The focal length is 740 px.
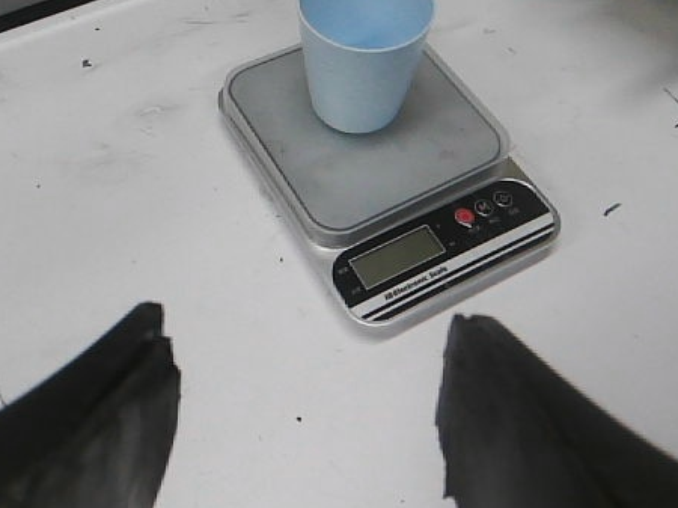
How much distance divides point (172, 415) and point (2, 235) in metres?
0.373

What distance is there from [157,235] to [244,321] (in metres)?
0.080

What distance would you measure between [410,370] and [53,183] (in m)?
0.251

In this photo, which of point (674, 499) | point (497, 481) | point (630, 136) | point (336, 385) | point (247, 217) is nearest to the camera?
point (674, 499)

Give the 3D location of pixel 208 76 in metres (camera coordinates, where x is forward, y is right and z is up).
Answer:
(0.519, -0.093, 0.127)

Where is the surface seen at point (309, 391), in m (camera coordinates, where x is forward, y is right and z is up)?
(0.404, -0.016, -0.073)

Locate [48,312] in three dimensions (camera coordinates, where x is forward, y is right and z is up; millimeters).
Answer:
(420, -164, -33)

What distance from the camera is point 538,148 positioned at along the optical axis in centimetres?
49.8

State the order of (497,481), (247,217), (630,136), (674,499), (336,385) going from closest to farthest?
(674,499), (497,481), (336,385), (247,217), (630,136)

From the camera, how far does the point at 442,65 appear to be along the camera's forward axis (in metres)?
0.484

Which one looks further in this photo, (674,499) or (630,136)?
(630,136)

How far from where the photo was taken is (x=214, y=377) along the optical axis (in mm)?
405

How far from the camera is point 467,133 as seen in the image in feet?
1.489

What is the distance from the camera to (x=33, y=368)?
0.403 meters

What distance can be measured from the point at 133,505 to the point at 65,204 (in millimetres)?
388

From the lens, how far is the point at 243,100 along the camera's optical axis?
45.9 centimetres

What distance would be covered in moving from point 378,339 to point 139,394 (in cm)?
32.4

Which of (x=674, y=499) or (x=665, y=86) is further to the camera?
(x=665, y=86)

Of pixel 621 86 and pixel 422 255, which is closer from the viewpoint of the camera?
pixel 422 255

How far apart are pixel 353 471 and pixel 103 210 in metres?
0.217

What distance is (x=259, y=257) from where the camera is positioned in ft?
1.459

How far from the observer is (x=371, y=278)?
1.371ft

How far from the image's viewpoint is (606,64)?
21.34 inches
